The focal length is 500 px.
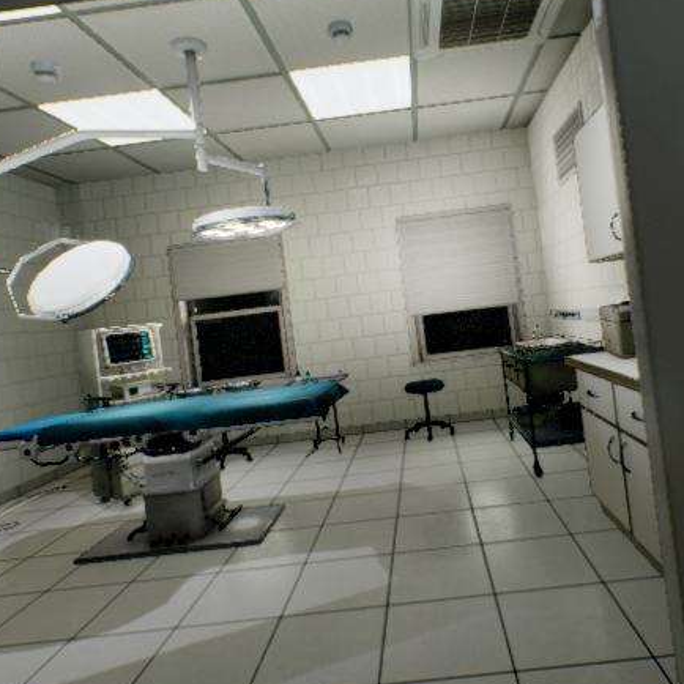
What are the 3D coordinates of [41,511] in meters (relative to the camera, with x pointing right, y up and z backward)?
(-2.55, -1.44, -4.89)

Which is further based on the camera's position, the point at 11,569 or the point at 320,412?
the point at 11,569

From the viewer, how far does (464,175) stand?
5586mm

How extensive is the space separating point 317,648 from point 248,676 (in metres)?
0.28

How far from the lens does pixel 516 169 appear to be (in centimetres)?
549

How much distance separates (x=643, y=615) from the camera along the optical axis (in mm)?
2003

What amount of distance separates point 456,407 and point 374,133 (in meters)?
3.20

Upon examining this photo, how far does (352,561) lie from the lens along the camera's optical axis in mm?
2921

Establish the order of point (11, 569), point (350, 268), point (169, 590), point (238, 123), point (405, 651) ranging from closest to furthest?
point (405, 651) < point (169, 590) < point (11, 569) < point (238, 123) < point (350, 268)

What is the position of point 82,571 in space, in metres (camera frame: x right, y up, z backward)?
(-1.55, -1.38, -3.45)

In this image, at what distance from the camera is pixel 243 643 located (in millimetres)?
2367

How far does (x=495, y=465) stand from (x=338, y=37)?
3414 mm

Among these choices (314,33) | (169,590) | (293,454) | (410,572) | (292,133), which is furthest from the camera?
(293,454)

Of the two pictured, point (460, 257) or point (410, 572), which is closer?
point (410, 572)

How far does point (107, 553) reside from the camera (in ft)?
11.7

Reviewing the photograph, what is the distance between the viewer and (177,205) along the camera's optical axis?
6.14 meters

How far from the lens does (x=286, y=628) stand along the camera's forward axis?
2.42m

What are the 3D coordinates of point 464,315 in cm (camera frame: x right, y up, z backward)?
(146, 32, -582)

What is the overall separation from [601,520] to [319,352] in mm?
3713

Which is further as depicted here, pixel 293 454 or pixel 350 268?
pixel 350 268

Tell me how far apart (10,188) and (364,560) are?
5.36 metres

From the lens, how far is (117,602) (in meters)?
2.96

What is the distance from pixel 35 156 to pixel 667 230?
3.59 m
